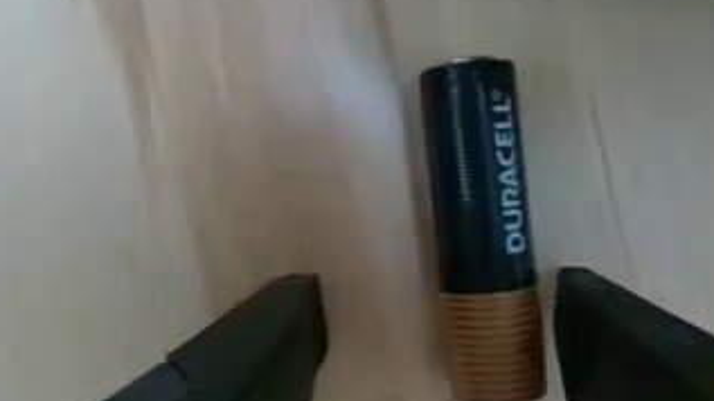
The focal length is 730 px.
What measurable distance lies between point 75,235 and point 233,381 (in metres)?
0.04

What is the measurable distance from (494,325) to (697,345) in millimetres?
27

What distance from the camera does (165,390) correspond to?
0.07 m

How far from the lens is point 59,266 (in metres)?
0.10

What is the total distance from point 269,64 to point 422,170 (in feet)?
0.09

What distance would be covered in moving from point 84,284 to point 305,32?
0.05 metres

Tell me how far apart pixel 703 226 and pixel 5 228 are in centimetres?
10.0

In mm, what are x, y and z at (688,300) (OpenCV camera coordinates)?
(50, 15, 110)

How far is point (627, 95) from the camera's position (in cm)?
10.7

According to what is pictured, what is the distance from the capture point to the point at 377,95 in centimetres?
10.2

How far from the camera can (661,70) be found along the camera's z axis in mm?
108

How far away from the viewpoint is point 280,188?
0.10 metres

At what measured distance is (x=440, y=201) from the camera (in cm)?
9.7

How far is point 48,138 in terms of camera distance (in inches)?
3.82

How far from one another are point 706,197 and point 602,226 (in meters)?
0.02

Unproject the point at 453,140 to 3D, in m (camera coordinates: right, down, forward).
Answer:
(0.013, -0.008, 0.095)

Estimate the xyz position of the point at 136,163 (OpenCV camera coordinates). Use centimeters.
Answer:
(-3.0, -0.5, 9.9)

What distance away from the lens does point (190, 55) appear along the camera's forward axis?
0.10 metres
